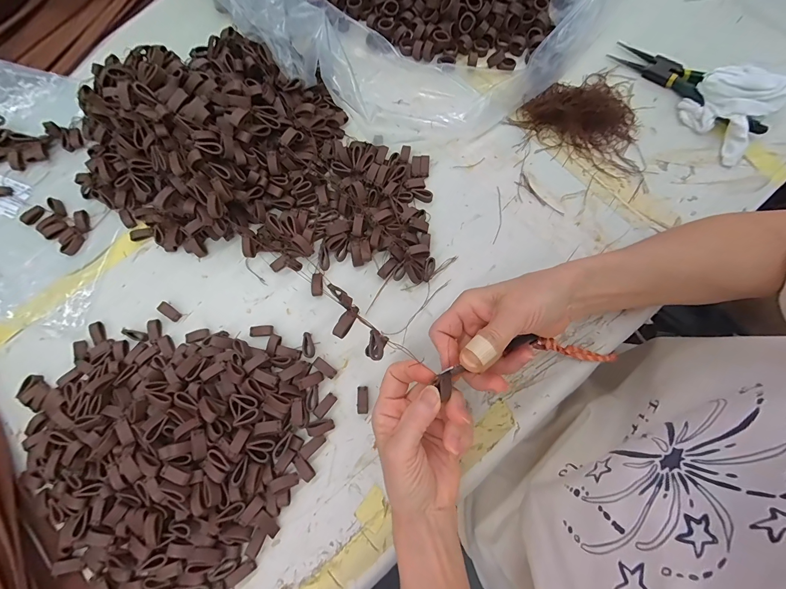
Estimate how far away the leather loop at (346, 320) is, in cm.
27.6
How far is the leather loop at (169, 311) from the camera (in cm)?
33.6
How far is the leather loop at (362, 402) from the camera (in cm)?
30.4
